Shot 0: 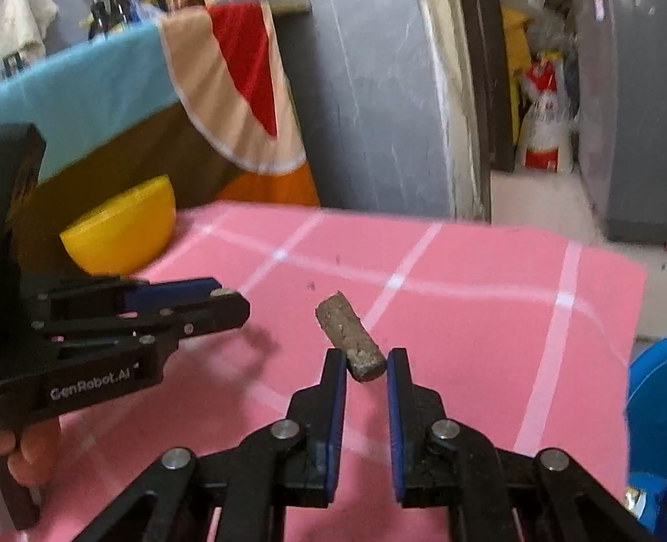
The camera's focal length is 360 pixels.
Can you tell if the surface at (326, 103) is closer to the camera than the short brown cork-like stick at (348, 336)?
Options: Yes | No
No
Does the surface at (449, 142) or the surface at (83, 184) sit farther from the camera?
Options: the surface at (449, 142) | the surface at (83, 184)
the surface at (449, 142)
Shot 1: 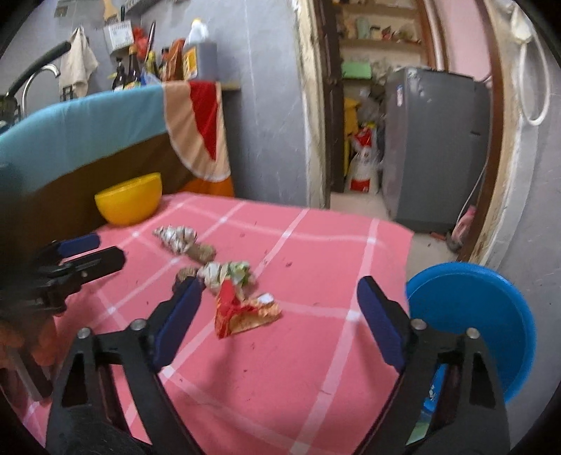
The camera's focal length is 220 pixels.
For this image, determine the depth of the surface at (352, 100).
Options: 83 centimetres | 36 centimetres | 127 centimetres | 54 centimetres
127 centimetres
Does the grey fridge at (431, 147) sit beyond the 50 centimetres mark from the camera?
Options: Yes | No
Yes
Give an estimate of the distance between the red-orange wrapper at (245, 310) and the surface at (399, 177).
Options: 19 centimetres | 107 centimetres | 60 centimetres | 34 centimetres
107 centimetres
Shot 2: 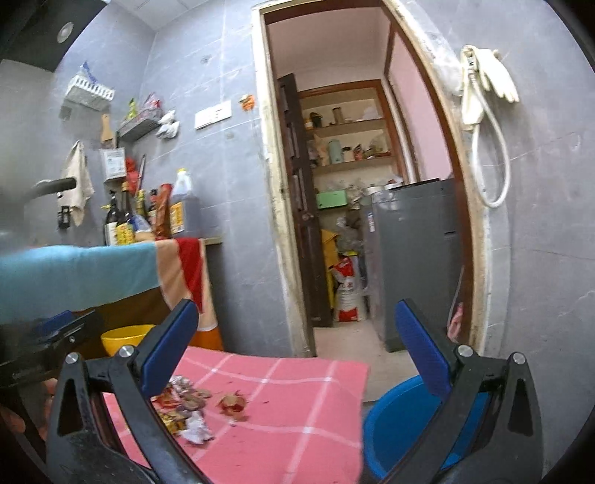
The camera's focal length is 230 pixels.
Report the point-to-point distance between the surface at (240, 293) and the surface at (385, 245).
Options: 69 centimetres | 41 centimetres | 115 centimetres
69 centimetres
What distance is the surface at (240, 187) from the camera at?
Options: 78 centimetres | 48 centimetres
78 centimetres
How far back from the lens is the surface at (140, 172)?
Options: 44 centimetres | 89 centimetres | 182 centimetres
89 centimetres
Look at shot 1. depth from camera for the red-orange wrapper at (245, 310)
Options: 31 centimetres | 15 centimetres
15 centimetres
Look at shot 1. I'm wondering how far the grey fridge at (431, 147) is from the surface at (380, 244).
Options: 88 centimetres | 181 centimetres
88 centimetres
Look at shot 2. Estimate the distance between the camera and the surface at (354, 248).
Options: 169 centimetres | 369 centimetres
169 centimetres
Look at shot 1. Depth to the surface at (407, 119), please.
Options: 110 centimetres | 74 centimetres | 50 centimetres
74 centimetres
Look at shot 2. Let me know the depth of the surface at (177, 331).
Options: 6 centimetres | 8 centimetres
8 centimetres
